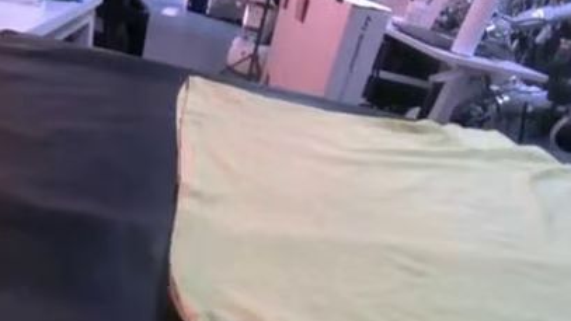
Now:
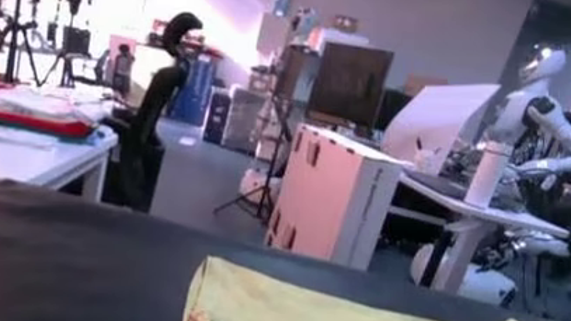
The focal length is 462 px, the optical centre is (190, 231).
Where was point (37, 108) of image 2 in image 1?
out of view
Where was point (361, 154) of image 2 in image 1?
[350, 2]
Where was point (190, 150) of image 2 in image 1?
[173, 20]
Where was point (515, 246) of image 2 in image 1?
[499, 100]
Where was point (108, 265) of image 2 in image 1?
[115, 94]
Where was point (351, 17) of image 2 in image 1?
out of view
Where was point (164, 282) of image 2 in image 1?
[166, 106]
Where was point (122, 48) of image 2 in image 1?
out of view
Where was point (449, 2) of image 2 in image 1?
out of view
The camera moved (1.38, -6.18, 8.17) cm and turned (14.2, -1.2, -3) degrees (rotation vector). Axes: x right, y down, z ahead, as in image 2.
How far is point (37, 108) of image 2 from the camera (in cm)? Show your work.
Match in image 1: out of view, so can't triangulate
Estimated depth ≈ 93.8 cm
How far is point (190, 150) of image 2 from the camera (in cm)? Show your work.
Match in image 1: (173, 20)
Lens distortion: small
With the camera's turn undone = (173, 20) rotated by (-14.2, 1.2, 3) degrees = (191, 146)
Parallax in y = 146 - 150 = -4 px, too small to triangulate
Estimated depth ≈ 559.5 cm
